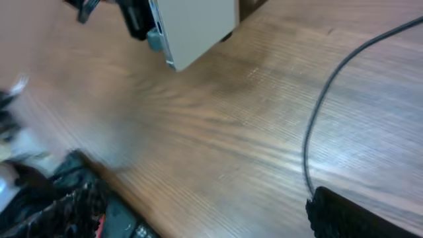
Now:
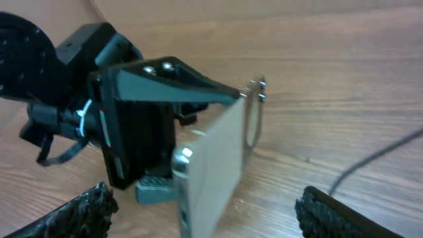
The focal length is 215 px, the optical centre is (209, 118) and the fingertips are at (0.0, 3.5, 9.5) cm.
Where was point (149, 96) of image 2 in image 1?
out of view
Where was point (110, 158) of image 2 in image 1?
[125, 9]
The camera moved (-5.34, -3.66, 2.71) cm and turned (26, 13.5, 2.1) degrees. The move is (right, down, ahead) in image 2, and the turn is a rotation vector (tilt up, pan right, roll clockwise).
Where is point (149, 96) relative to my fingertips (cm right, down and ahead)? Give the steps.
In image 1: out of view, so can't triangulate
Depth ≈ 13.5 cm
Right of the camera = (x − centre x) × depth / focal length = (149 − 209) × 13.5 / 215 = -3.8 cm
Down from the camera = (y − centre y) × depth / focal length = (96 − 118) × 13.5 / 215 = -1.4 cm
Offset = (right, down, depth) − fingertips = (-3.8, -1.4, 13.5) − (0.0, 3.5, 9.5) = (-3.8, -4.9, 4.0) cm
Is that point where the fingertips would close? no
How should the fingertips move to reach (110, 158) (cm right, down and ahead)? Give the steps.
In image 1: (125, 9)
Lens distortion: small
With the camera's turn undone = (125, 9) rotated by (-26, -13.5, -2.1) degrees = (71, 113)
Parallax in y = 113 − 158 = -45 px
Pixels from centre = 113 − 118 = -5 px
Depth = (focal length × move down − pixels from centre × move ahead) / parallax = (215 × (-3.66) − (-5) × 2.71) / (-45) = (-786.9 − (-13.55)) / (-45) = -773.35 / (-45) = 17.2 cm
Right of the camera = (x − centre x) × depth / focal length = (110 − 209) × 17.2 / 215 = -7.9 cm
Down from the camera = (y − centre y) × depth / focal length = (158 − 118) × 17.2 / 215 = 3.2 cm
Offset = (right, down, depth) − fingertips = (-7.9, 3.2, 17.2) − (0.0, 3.5, 9.5) = (-7.9, -0.3, 7.7) cm
Is that point where the fingertips would close? no
